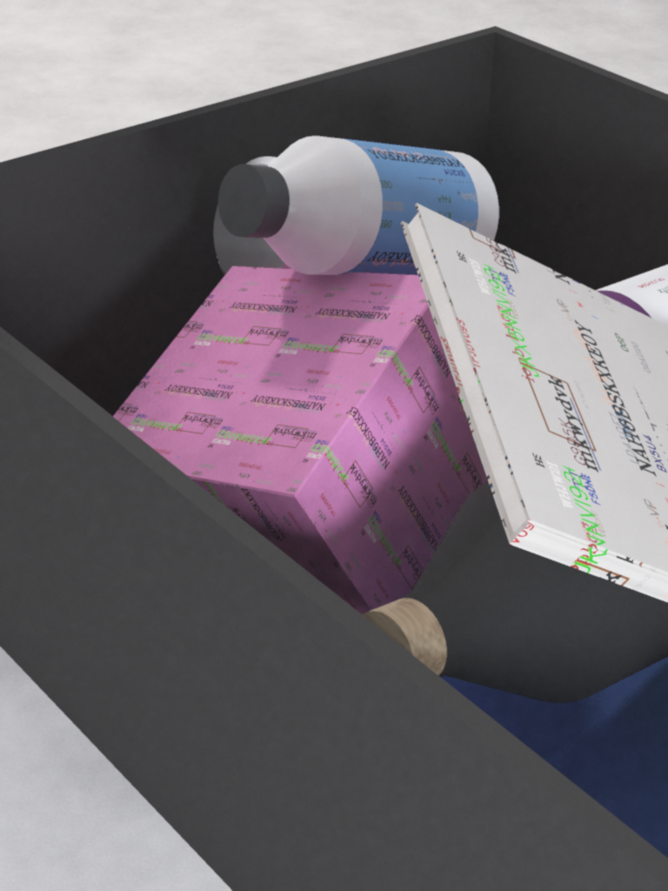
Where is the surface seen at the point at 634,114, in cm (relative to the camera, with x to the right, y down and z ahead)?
(15.8, -17.4, 81.9)

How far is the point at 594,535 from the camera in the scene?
17.63 inches

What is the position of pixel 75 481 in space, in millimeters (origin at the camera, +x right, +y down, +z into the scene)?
(-94, 13, 569)

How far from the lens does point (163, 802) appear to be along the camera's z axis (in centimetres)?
60.9

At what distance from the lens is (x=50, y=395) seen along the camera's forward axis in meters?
0.560

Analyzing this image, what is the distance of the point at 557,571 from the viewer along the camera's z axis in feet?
1.792

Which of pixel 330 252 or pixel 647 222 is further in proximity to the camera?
pixel 647 222

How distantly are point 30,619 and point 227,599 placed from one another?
17.5 centimetres

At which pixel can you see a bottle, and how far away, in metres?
[353,203], 0.654 metres

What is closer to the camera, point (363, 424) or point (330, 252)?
point (363, 424)

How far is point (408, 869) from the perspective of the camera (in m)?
0.475

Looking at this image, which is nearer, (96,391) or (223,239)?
(223,239)

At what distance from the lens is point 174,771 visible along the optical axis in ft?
1.936

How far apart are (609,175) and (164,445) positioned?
0.329 metres

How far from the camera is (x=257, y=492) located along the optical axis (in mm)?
607

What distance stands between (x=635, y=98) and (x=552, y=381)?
0.360 m

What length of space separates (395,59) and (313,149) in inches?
7.81

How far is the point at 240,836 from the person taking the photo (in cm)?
56.3
